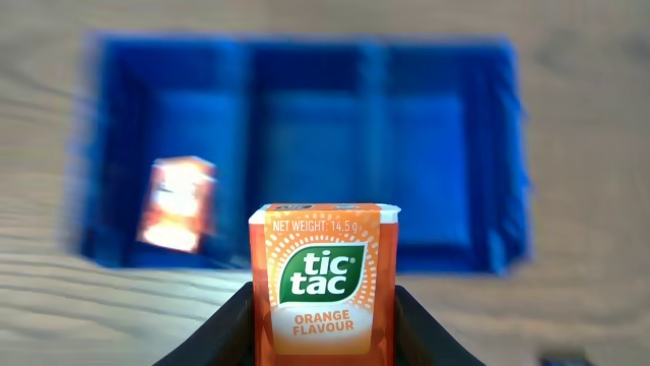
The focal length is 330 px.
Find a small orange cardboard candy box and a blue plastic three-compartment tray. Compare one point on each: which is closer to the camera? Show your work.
Small orange cardboard candy box: at (177, 218), depth ≈ 24.7 cm
Blue plastic three-compartment tray: at (346, 143), depth ≈ 30.1 cm
Depths: 24.7 < 30.1
Answer: small orange cardboard candy box
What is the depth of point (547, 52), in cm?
32.3
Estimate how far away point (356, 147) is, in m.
0.30
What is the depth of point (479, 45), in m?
0.23
